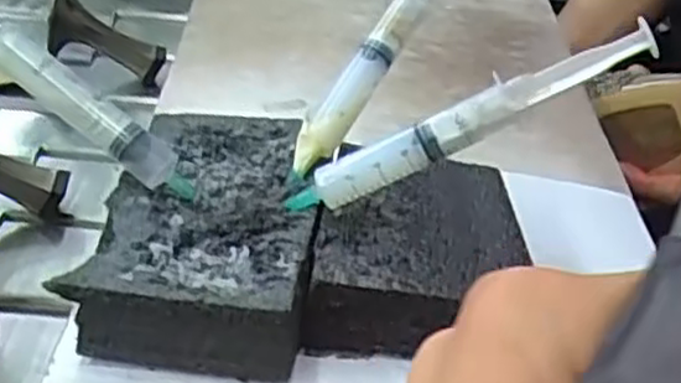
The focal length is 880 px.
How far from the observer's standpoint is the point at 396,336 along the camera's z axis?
32.1cm

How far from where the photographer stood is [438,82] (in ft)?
1.73

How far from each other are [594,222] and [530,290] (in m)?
0.31

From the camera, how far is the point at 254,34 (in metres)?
0.54

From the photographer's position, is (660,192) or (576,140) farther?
(660,192)

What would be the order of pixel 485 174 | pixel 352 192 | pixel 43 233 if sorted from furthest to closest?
pixel 43 233 > pixel 485 174 > pixel 352 192

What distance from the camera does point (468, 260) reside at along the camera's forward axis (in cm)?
32.9

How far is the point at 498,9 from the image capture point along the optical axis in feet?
2.07

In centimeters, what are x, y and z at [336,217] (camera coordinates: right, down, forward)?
(-0.2, 1.0, 34.0)

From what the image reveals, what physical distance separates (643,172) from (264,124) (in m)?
0.29

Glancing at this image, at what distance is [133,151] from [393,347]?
125 mm

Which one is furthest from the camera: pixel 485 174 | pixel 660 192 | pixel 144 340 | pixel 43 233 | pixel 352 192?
pixel 660 192

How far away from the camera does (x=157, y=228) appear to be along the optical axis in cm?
32.7

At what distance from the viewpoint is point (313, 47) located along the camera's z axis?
53.7 centimetres

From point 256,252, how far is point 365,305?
0.04 metres

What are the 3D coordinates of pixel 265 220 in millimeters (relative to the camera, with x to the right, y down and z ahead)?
(-28, 11, 336)

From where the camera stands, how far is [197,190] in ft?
1.15

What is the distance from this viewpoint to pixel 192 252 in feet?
1.06

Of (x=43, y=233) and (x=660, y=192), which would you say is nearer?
(x=43, y=233)

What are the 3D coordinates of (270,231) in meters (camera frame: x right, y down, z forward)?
(-0.026, 0.015, 0.332)

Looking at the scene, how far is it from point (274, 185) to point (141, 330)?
0.08 m

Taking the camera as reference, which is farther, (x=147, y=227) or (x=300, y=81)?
(x=300, y=81)

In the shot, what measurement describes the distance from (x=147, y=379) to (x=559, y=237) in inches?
9.15
